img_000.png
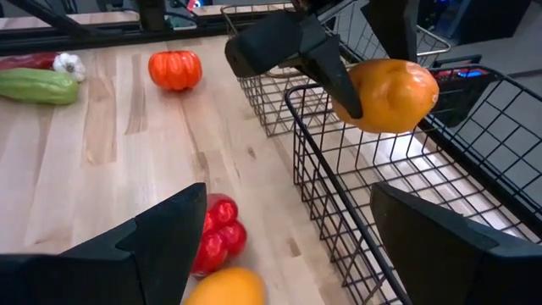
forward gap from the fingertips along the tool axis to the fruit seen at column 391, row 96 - 11 cm
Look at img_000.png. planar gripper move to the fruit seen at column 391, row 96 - Right 8 cm and up 2 cm
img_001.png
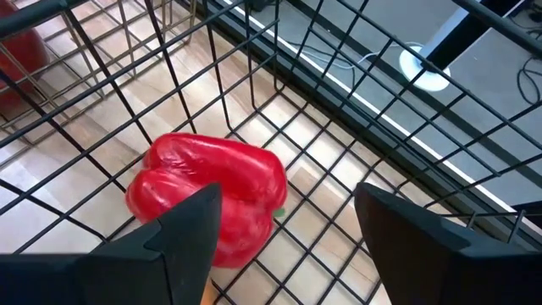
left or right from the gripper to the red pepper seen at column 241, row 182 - Left
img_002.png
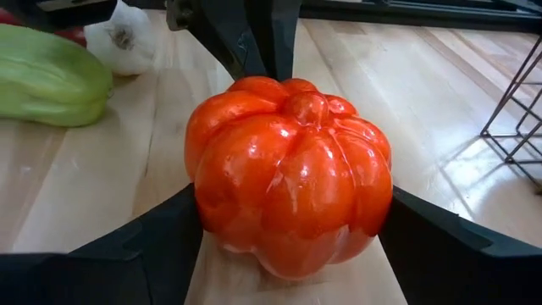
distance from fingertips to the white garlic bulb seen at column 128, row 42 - 15 cm
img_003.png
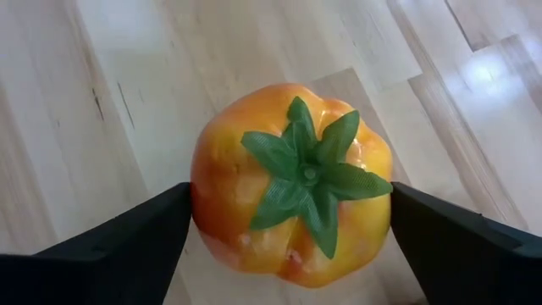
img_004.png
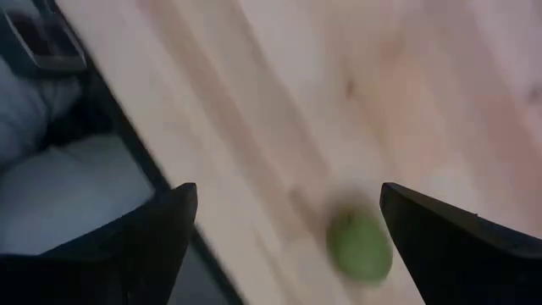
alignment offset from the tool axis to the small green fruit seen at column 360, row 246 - Right 5 cm and down 8 cm
